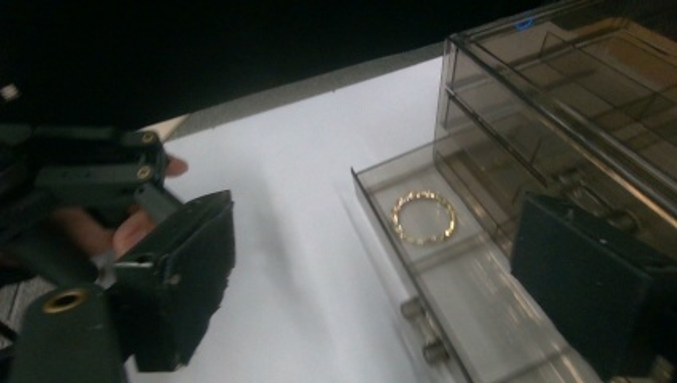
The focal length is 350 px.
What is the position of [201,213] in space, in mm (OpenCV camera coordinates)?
(-30, 5, 77)

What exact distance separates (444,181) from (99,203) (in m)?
0.21

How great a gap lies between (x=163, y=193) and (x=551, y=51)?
0.25 meters

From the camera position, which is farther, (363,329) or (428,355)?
(363,329)

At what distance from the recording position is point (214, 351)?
0.21 m

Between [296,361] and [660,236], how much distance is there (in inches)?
7.06

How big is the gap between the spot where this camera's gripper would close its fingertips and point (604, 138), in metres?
0.11

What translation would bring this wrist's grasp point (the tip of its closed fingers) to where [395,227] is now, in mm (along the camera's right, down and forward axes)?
(31, 19, 130)

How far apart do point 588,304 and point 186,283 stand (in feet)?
0.26

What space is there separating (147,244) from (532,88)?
0.17 m

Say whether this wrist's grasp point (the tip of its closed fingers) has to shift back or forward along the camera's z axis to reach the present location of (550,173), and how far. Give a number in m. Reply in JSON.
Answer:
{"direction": "forward", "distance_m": 0.050}

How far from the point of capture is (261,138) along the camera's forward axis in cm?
32.2

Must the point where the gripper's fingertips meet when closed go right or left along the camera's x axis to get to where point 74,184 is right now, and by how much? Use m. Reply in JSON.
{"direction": "left", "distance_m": 0.124}

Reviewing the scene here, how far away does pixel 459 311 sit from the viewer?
0.20 metres

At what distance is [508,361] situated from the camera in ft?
0.60

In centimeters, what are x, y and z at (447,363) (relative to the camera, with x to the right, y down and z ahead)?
(5.8, 9.1, 18.2)

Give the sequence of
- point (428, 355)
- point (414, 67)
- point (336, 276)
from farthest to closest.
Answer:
point (414, 67), point (336, 276), point (428, 355)

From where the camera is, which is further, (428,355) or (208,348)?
(208,348)

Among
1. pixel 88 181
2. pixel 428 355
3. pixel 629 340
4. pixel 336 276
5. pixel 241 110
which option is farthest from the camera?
pixel 241 110

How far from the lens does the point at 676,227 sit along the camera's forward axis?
11.8 centimetres

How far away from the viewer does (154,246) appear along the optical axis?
0.206 ft

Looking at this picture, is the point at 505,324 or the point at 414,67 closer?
the point at 505,324

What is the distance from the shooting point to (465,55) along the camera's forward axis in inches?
7.58

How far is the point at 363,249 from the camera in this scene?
239 millimetres

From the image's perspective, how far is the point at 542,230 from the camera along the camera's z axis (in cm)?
8.1

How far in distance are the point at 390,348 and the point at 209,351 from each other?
10.8 cm

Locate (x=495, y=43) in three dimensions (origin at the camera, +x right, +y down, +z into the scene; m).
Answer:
(0.094, -0.088, 0.206)
